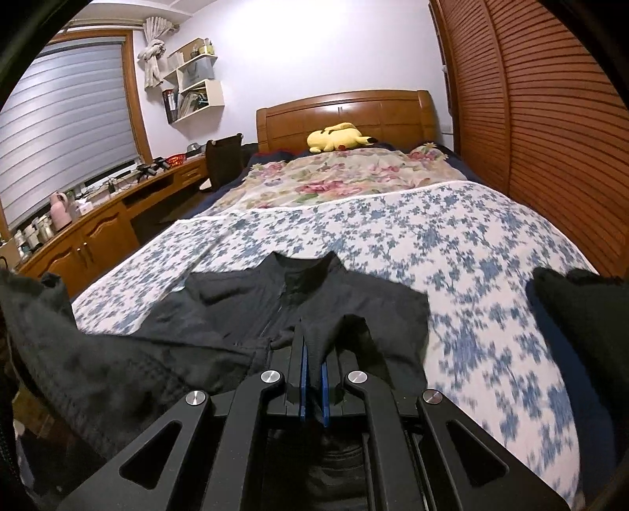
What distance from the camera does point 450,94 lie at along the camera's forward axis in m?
0.939

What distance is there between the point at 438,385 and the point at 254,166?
5.229ft

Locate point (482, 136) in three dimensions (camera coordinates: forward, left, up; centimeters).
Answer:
(74.8, -71.4, 57.2)

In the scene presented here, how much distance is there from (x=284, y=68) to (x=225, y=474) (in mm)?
2024

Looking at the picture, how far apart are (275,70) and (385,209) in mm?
1561

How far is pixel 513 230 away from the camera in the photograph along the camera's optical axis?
42.9cm

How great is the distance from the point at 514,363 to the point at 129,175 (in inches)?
79.41

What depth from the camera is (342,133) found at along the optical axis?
4.524 feet

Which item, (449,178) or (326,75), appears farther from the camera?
(326,75)

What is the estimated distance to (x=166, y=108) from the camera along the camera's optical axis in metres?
1.439

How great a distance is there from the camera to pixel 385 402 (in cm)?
6.7

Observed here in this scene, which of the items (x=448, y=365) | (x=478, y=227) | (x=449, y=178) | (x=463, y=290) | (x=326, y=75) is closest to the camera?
(x=448, y=365)

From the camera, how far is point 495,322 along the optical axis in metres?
0.297

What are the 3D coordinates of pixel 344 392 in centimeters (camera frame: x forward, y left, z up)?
(7.8, -1.0, -4.2)

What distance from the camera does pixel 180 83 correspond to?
133.4 cm

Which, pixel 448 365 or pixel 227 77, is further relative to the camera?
pixel 227 77

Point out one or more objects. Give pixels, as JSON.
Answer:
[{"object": "pink flask", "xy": [59, 210]}, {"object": "black zip-front fleece jacket", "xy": [244, 307]}, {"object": "window blind", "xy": [63, 130]}, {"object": "long wooden desk", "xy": [98, 220]}]

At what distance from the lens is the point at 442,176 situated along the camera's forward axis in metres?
0.905
